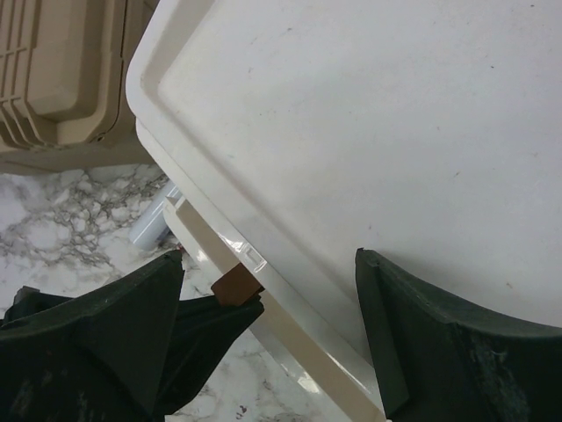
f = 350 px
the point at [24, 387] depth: 5.9 cm
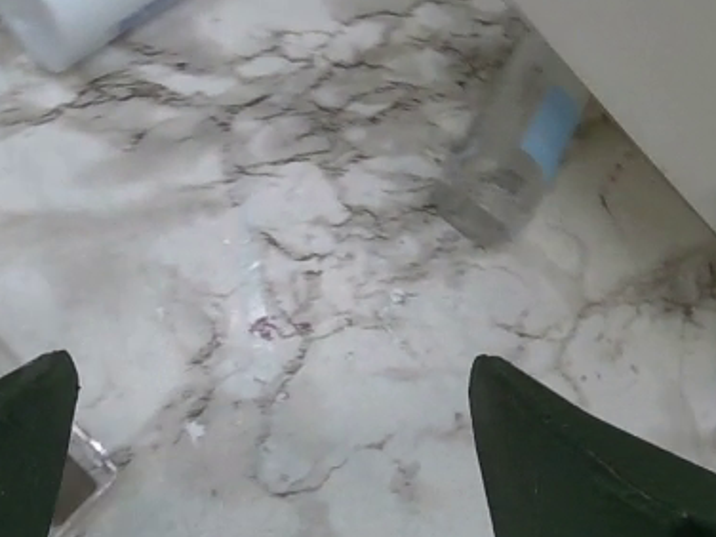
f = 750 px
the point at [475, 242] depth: 33.7 cm
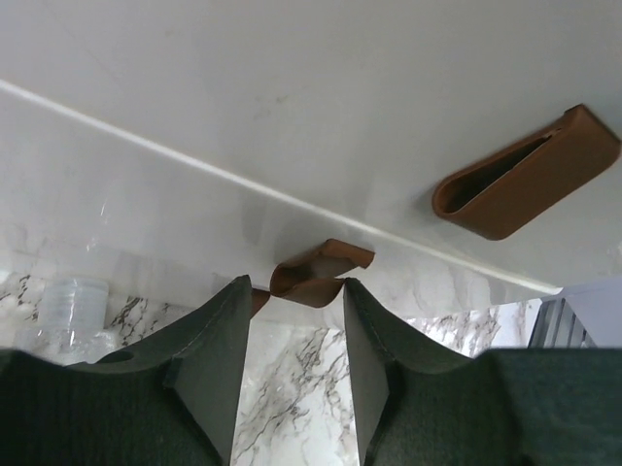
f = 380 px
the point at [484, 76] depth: 6.7 cm
